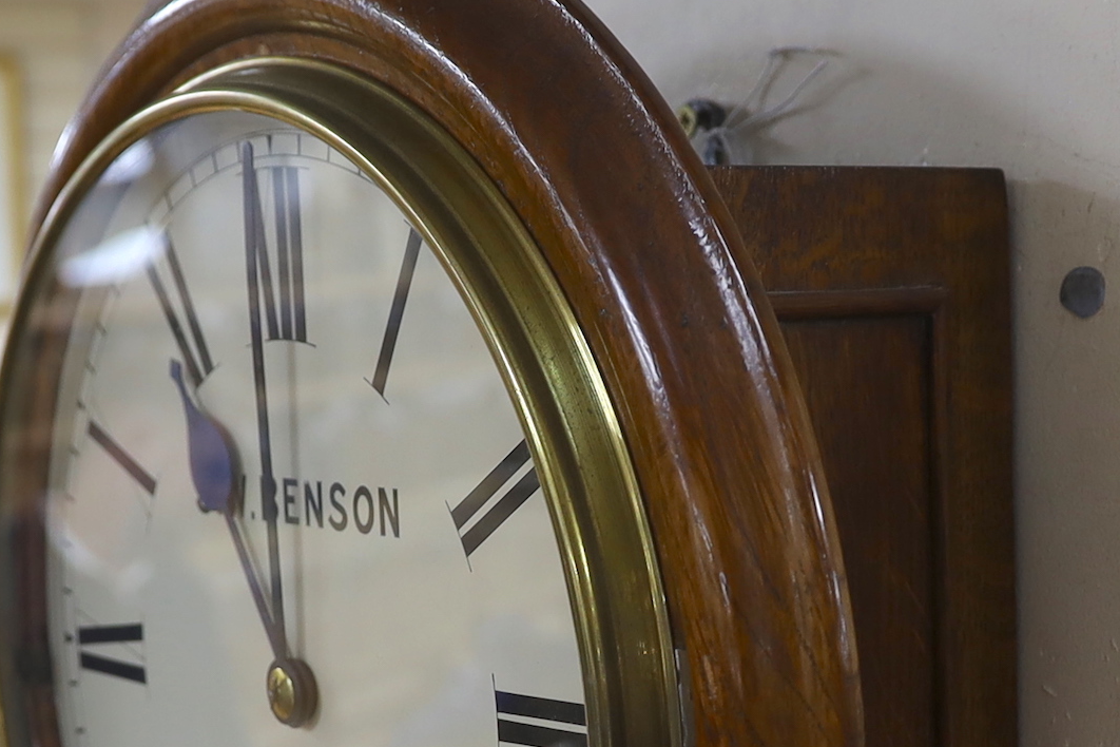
How far into the scene is the oak clock case at pixel (509,677), counting from the camera? Reply in plain English.
The distance between the camera and the oak clock case at pixel (509,677) comes out to 27.3 inches.
How far into the scene is the minute hand at pixel (257,352), counting from the camera? Reply in plain English.
The distance between the camera and the minute hand at pixel (257,352) comes out to 30.3 inches.
How far into the scene is the brass bezel, counting from the camera? Reply in plain English.
The distance between the camera and the brass bezel comes out to 25.1 inches.
How far into the scene is the white clock dial, counting from the camera? Reply in plain English.
The distance between the camera and the white clock dial comes out to 29.3 inches.
How far into the scene is point (470,427), counting from the camera? Reply in plain English.
The distance between the camera and point (470,427) comes out to 27.2 inches.
How far into the scene is point (971,740), counting from the camera? Reply in plain English.
The distance between the camera and point (971,740) comes out to 28.2 inches.
